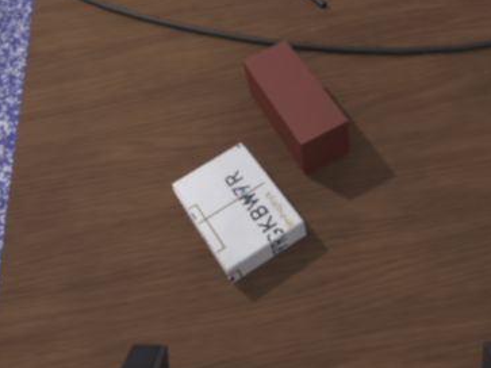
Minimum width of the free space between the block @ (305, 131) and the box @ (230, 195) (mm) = 20
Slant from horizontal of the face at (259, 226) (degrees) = 0
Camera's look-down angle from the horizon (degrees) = 58
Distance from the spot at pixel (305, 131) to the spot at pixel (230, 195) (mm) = 49
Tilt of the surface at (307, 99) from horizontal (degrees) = 0
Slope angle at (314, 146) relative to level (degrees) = 89
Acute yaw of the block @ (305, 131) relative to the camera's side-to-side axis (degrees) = 64
